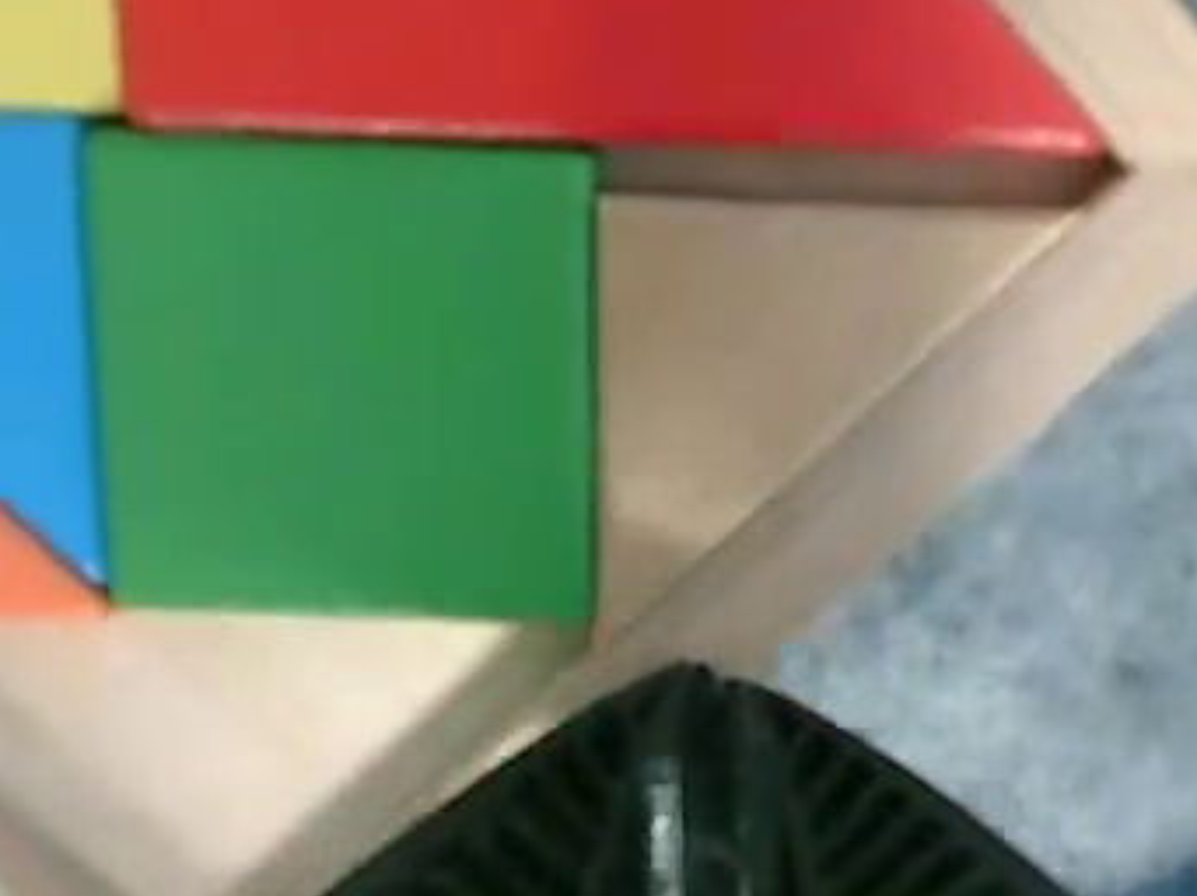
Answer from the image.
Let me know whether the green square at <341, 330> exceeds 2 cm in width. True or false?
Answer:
True
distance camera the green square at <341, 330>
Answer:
Approx. 11.2 cm
